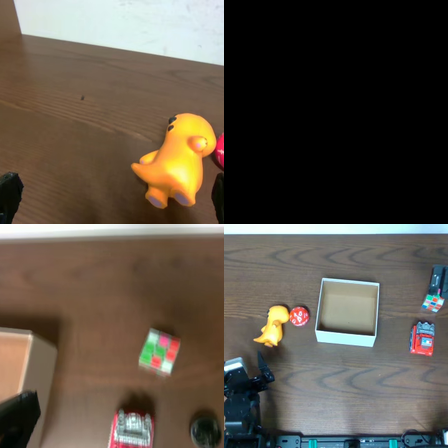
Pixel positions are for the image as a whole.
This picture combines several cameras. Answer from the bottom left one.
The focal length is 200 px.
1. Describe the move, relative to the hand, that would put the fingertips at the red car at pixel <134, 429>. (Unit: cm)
right by 0.2 / down by 18.3 / forward by 14.4
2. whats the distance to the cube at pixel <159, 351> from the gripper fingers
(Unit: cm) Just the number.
24.6
